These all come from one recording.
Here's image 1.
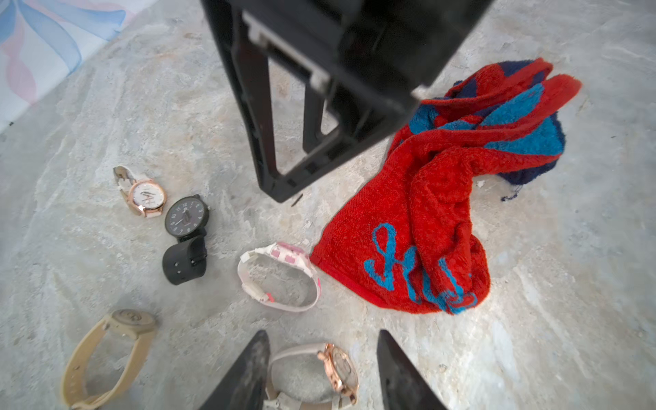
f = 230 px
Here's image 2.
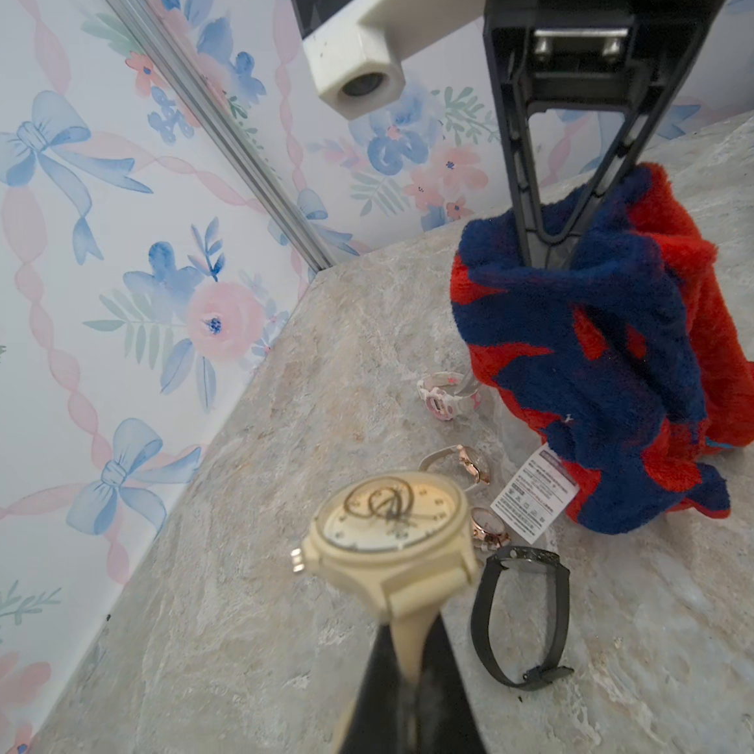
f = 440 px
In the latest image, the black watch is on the right.
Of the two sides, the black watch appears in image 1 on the left.
